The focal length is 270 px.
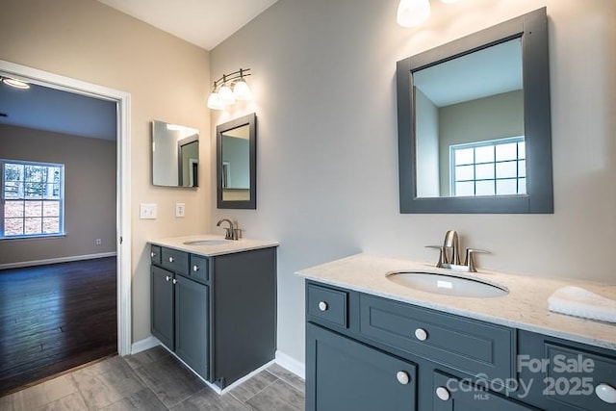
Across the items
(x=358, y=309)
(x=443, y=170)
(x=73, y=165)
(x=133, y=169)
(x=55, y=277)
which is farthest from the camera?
(x=73, y=165)

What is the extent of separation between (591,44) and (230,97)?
211cm

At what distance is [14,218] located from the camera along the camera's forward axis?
5109 millimetres

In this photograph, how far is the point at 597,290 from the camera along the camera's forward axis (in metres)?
0.89

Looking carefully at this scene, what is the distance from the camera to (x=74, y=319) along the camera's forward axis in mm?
2812

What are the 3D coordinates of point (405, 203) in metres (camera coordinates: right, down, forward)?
(0.50, -0.01, 1.38)

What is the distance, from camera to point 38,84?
6.13 ft

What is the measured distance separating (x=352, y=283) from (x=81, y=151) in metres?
7.05

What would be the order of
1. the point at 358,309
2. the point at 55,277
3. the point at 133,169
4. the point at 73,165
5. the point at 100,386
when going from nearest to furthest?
the point at 358,309, the point at 100,386, the point at 133,169, the point at 55,277, the point at 73,165

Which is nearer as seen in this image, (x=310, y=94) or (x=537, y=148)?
(x=537, y=148)

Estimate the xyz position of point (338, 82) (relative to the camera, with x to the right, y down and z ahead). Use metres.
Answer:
(0.19, -0.76, 1.69)

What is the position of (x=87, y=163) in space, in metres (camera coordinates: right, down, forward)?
(-4.76, -0.91, 5.88)

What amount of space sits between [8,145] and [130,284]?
16.9ft

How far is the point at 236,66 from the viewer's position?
2.41 meters

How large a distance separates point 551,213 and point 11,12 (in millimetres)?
3110

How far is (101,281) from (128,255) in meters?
2.84

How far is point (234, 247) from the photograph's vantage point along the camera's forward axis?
1.81m

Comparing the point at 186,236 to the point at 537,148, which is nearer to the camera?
the point at 537,148

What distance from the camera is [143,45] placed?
228 centimetres

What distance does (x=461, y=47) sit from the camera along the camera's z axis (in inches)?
48.0

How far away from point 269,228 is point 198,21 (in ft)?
6.00

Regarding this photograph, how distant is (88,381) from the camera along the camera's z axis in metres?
1.81

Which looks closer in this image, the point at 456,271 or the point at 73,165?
the point at 456,271
